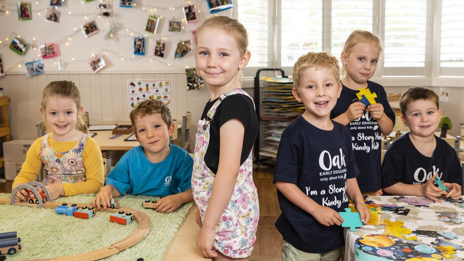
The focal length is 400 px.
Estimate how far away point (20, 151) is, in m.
3.912
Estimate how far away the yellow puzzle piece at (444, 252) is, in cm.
95.2
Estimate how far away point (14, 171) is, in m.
3.965
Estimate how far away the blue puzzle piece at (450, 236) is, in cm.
104.4
